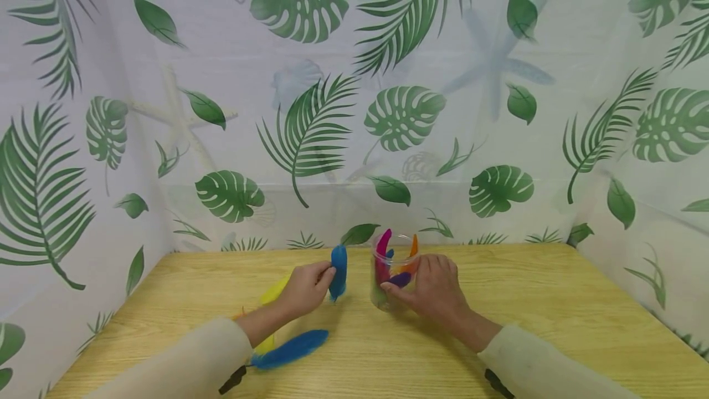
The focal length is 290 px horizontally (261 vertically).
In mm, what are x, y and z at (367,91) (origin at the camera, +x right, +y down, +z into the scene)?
(40, -213, 511)

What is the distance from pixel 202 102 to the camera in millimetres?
523

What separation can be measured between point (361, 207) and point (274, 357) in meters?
0.35

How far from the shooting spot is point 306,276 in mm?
450

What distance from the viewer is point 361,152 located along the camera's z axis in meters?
0.57

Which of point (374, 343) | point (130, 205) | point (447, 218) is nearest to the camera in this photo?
point (374, 343)

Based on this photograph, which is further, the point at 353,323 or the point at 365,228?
the point at 365,228

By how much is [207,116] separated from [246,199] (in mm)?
204

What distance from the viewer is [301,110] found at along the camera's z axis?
0.53 m

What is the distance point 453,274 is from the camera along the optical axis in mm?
489

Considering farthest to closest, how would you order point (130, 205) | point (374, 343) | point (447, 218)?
point (447, 218)
point (130, 205)
point (374, 343)

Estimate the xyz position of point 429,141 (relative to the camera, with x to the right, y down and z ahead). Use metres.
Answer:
(0.165, -0.124, 0.560)

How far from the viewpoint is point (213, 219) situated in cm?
66.5

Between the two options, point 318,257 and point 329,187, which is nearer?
point 329,187

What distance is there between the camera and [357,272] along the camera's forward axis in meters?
0.63

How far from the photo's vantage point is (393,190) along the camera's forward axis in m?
0.62

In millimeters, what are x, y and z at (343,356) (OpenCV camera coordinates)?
(-2, 280, 460)

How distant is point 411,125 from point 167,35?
446 mm

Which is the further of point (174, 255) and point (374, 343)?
point (174, 255)

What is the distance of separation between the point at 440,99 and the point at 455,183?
0.20 metres

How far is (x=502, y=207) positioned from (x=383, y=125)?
1.154 ft

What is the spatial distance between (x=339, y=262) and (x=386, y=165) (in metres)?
0.23

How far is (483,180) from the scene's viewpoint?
2.029 feet
